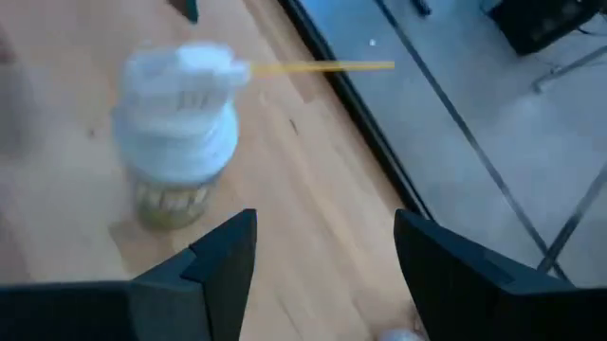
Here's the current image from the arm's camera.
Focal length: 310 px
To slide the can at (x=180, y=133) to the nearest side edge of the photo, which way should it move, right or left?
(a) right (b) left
b
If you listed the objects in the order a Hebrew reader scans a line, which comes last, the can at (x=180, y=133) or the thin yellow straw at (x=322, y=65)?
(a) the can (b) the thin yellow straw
a
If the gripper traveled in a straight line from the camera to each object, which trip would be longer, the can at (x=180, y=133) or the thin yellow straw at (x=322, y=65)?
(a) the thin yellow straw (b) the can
a
